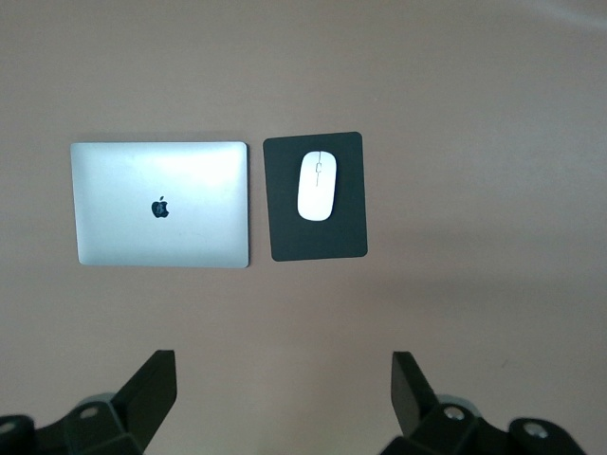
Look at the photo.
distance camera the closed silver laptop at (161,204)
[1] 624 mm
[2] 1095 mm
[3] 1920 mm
[1] 624 mm
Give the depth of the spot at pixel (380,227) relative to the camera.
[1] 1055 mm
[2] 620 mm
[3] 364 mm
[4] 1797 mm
[2] 620 mm
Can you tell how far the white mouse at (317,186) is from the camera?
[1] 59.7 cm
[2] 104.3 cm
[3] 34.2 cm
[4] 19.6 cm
[1] 59.7 cm
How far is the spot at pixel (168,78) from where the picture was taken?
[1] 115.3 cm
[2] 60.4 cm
[2] 60.4 cm
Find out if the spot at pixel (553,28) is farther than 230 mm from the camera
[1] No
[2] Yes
[2] Yes
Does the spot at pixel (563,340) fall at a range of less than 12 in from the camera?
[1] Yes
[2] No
[2] No
